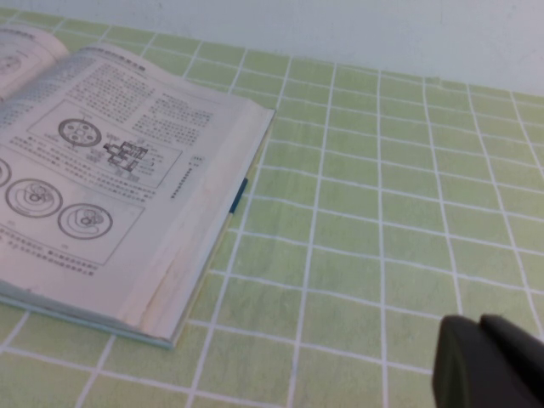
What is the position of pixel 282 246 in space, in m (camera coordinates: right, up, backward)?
(0.011, -0.023, -0.327)

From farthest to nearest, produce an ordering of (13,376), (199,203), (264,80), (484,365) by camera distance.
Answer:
1. (264,80)
2. (199,203)
3. (13,376)
4. (484,365)

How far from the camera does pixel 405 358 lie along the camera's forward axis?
28.5 centimetres

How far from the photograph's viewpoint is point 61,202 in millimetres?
309

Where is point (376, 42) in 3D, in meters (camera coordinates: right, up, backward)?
(0.111, 0.169, -0.514)

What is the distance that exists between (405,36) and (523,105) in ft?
0.46

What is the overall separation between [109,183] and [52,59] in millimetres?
166

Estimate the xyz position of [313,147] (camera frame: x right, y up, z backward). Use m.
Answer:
(0.038, 0.051, -0.410)

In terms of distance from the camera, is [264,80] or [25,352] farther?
[264,80]

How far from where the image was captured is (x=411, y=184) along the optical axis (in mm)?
398

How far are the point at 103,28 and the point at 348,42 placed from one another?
0.797 ft

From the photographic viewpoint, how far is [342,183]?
38.4 centimetres

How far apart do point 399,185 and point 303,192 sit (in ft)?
0.27

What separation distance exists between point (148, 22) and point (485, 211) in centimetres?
36.5

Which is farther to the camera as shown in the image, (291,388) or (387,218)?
(387,218)

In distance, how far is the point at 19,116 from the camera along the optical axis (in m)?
0.35

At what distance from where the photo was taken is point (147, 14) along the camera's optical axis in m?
0.51

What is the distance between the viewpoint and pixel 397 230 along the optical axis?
0.36 m

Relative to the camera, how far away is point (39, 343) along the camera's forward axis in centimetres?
25.3

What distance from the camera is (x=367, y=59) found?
529mm

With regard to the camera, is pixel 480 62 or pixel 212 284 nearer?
pixel 212 284

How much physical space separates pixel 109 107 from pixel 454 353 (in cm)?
34.0

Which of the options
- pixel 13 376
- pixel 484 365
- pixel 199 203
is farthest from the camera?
pixel 199 203
